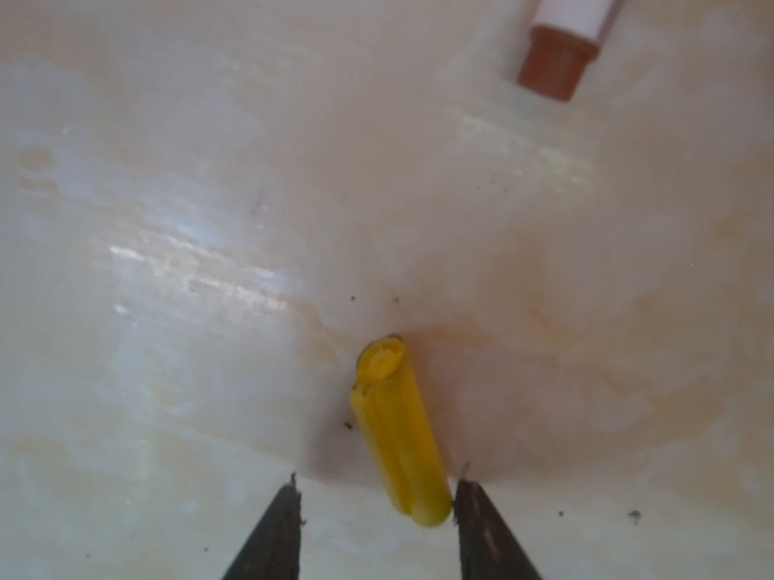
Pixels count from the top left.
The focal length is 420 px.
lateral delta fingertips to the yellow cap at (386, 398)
3 millimetres to the right

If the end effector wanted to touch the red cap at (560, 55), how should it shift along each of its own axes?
28 millimetres to the right, 86 millimetres up and 7 millimetres forward

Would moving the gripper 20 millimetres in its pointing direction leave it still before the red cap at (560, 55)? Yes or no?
No

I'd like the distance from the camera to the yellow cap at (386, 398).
86 millimetres

